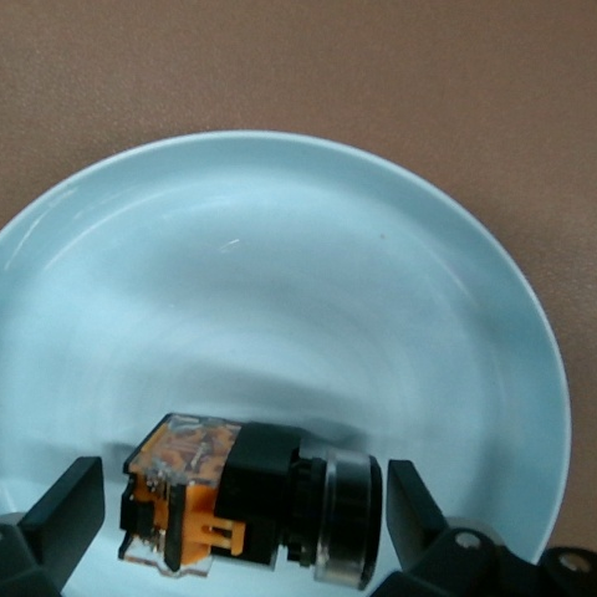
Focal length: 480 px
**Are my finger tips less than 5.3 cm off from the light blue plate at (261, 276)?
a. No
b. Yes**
a

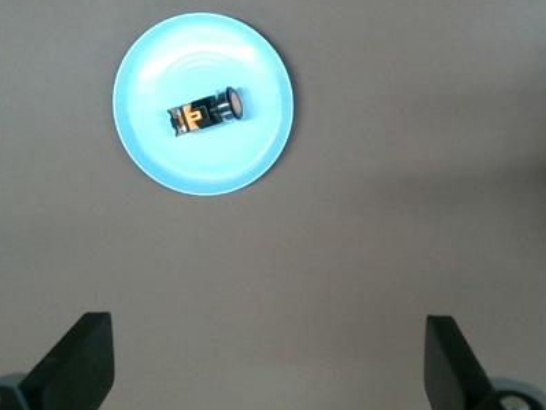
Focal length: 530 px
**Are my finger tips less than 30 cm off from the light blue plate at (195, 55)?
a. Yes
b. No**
b

